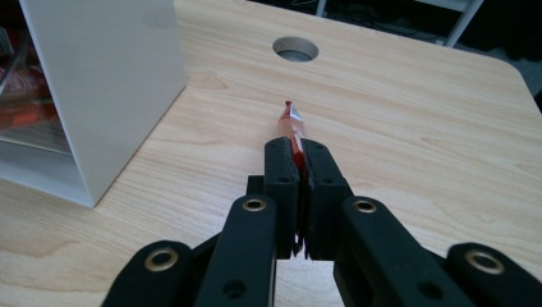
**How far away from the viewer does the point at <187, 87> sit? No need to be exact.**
About 10 in.

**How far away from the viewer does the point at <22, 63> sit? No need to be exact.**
About 4 in.

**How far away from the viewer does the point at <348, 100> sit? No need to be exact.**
About 10 in.

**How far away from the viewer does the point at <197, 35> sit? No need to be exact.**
About 12 in.

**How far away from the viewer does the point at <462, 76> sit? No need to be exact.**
About 12 in.

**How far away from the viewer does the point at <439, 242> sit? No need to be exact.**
About 7 in.

